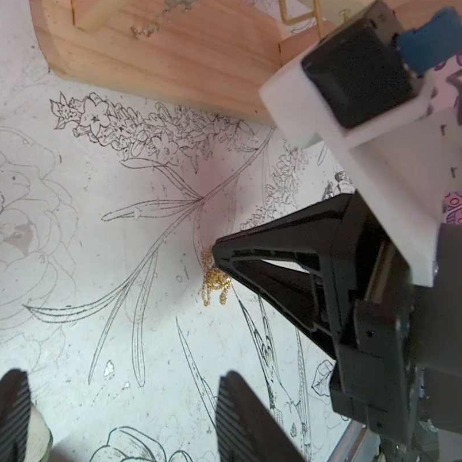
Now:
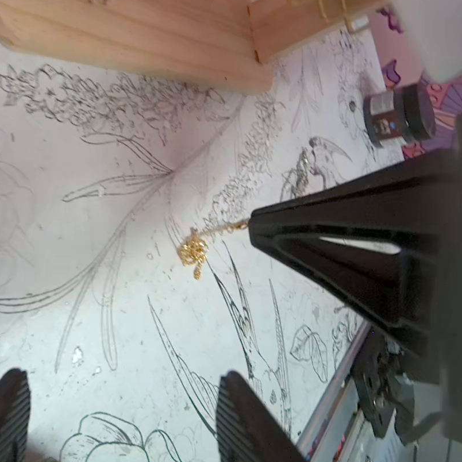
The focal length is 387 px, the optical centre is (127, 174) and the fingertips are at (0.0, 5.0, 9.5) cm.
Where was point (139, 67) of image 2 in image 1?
[175, 98]
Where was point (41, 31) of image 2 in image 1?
[91, 63]
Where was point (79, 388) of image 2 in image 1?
[109, 400]
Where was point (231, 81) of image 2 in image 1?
[260, 114]
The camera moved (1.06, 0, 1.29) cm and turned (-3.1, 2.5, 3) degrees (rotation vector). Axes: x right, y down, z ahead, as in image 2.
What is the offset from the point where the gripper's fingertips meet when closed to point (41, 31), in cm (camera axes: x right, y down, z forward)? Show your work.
Match in image 1: (91, 63)
Lens distortion: small
Corrected for the turn = (91, 63) rotated by (3.1, -2.5, -3) degrees = (67, 42)
Disparity in x = 67 - 41 = 26 px
Pixels from centre = 67 - 127 = -60 px
Depth = (focal length * move right - pixels from centre * move ahead) / disparity = (387 * 1.06 - (-60) * 1.29) / 26 = (410.22 - (-77.4)) / 26 = 487.62 / 26 = 18.8 cm
Right of the camera ≈ -4.1 cm
Down from the camera ≈ -6.4 cm
From the fingertips = (right, down, depth) - fingertips = (-4.1, -6.4, 18.8) - (0.0, 5.0, 9.5) = (-4.1, -11.4, 9.3) cm
Between the fingers? no
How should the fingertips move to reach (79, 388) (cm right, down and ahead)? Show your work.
Match in image 1: (109, 400)
Lens distortion: small
Corrected for the turn = (109, 400) rotated by (3.1, -2.5, -3) degrees = (104, 374)
Disparity in x = 104 - 79 = 25 px
Pixels from centre = 104 - 127 = -23 px
Depth = (focal length * move right - pixels from centre * move ahead) / disparity = (387 * 1.06 - (-23) * 1.29) / 25 = (410.22 - (-29.67)) / 25 = 439.89 / 25 = 17.6 cm
Right of the camera ≈ -2.1 cm
Down from the camera ≈ 9.1 cm
From the fingertips = (right, down, depth) - fingertips = (-2.1, 9.1, 17.6) - (0.0, 5.0, 9.5) = (-2.1, 4.1, 8.1) cm
Between the fingers? no
